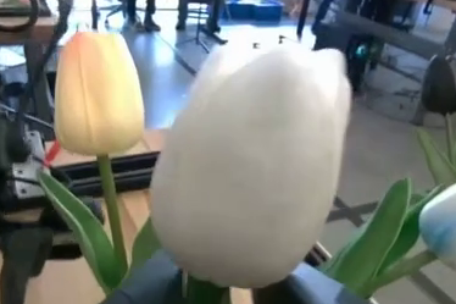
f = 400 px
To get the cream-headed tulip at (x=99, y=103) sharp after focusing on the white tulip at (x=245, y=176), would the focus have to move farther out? yes
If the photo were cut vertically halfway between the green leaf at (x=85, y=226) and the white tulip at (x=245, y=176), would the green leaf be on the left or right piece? left
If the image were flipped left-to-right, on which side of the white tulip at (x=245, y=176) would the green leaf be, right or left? right
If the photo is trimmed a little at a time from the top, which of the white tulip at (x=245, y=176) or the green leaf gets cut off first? the white tulip
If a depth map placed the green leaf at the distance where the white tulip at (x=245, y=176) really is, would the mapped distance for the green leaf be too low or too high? too low
